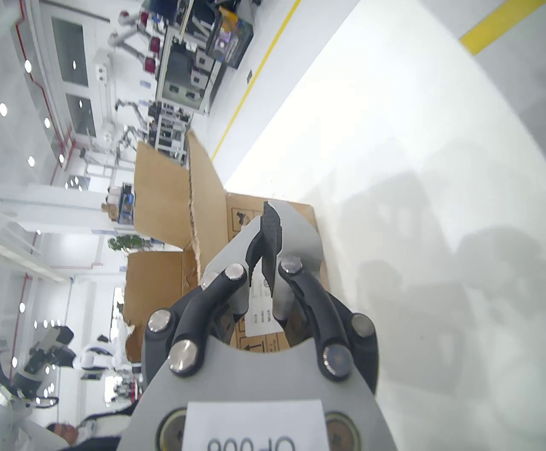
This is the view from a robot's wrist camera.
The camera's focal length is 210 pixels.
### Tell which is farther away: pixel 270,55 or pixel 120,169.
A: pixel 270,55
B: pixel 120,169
B

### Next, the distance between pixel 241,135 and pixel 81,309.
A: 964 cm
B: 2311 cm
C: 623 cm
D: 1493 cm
C

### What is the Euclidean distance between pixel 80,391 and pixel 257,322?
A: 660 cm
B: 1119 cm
A

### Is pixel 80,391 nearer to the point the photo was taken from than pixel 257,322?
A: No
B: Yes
A

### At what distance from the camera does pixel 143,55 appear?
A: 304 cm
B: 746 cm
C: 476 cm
A

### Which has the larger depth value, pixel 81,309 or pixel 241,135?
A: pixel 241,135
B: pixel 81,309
B

